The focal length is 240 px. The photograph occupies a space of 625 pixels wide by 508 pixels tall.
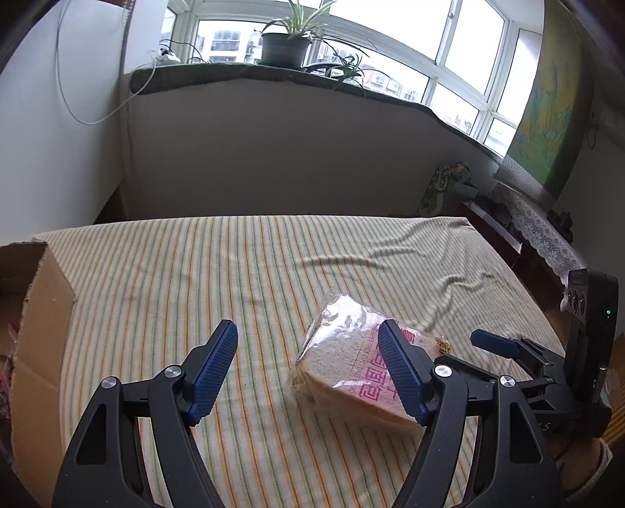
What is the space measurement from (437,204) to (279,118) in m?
0.68

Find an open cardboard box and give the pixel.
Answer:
(35,324)

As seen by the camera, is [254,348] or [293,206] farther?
[293,206]

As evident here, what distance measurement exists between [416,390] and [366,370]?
2.62 inches

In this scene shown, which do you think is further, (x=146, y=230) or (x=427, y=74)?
(x=427, y=74)

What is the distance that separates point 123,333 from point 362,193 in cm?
79.4

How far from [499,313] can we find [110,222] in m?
0.93

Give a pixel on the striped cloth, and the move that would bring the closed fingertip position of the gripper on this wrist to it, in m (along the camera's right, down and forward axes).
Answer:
(234, 266), offset (-0.069, -0.029, 0.091)

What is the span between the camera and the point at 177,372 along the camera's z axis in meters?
0.07

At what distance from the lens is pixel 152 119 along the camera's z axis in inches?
17.62

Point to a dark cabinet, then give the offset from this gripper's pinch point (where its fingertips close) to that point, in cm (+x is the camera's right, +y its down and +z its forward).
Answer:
(504,231), offset (79.9, -15.3, 60.2)

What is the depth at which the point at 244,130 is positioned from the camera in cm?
55.1

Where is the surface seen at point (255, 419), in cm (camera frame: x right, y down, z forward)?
(-3.5, 10.4, 12.9)

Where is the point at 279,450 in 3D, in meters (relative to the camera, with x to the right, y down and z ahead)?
(-0.018, 0.121, 0.116)

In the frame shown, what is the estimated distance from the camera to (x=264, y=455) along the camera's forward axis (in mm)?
111

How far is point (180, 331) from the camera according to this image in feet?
0.53

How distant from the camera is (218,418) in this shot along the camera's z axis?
0.12 m

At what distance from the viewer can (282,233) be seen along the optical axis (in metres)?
0.27

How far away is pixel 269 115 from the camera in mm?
541

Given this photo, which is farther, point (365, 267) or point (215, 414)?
point (365, 267)
